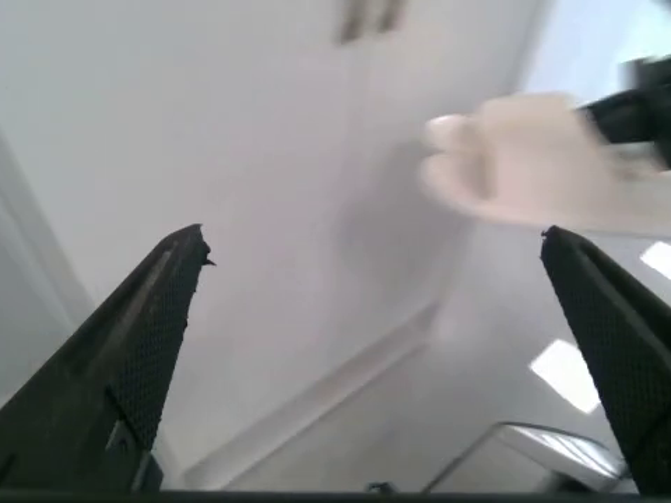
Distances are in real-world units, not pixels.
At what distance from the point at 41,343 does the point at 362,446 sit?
1.566 ft

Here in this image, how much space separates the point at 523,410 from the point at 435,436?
6.76 inches

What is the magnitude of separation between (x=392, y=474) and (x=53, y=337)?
51.2 centimetres

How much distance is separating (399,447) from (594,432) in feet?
1.139

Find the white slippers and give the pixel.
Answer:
[551, 159]

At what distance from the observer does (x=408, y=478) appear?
68.3 cm

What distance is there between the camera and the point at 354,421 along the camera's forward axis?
739mm

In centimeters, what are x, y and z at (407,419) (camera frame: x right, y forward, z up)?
(12.0, 74.8, -28.0)

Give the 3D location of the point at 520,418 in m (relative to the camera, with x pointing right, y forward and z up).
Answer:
(0.317, 0.767, -0.286)

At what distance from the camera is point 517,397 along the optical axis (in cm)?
79.2

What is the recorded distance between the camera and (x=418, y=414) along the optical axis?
0.755 m

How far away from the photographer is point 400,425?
2.425ft

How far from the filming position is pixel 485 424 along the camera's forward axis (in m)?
0.755

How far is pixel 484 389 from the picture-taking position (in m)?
0.798

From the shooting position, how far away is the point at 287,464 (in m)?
0.682
